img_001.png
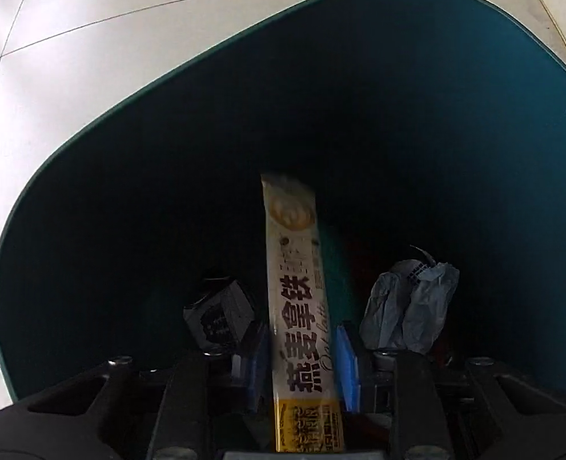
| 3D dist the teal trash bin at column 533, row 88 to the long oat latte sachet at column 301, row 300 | 4.7 inches |
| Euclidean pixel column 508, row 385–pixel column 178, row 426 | 2.8 inches |
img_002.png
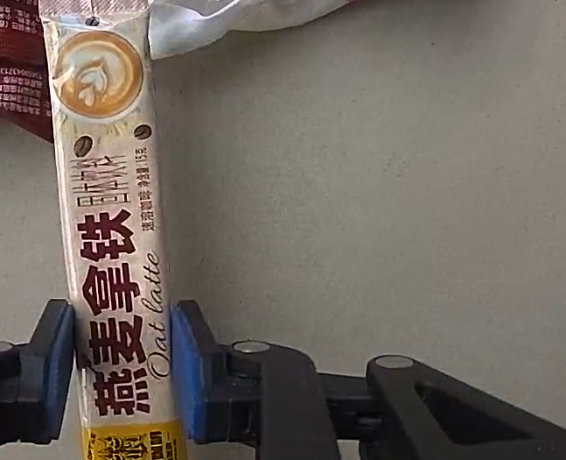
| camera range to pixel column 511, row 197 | 7.9 inches |
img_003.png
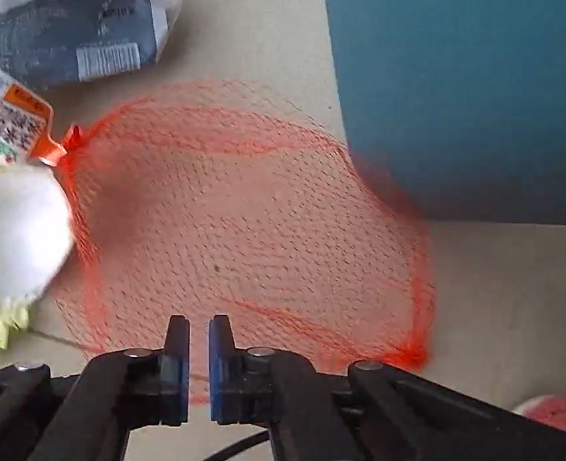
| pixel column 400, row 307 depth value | 12.0 inches |
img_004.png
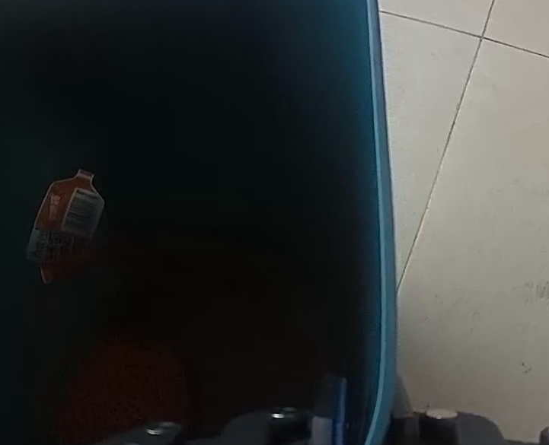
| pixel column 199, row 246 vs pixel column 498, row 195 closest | pixel column 199, row 246 |
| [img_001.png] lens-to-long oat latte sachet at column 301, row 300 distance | 5.8 inches |
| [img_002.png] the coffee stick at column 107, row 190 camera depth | 5.4 inches |
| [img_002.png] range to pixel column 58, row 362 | 4.2 inches |
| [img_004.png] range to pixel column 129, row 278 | 14.3 inches |
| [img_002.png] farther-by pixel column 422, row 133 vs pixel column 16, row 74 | 1.3 inches |
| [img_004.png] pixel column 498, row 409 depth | 14.0 inches |
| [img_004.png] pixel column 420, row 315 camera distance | 15.7 inches |
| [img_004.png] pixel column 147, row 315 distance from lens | 13.9 inches |
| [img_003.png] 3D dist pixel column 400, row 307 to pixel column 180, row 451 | 6.2 inches |
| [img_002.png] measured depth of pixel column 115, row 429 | 5.4 inches |
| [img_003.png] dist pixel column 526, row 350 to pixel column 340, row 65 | 10.1 inches |
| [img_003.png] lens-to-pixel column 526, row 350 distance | 13.7 inches |
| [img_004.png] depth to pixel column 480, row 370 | 14.6 inches |
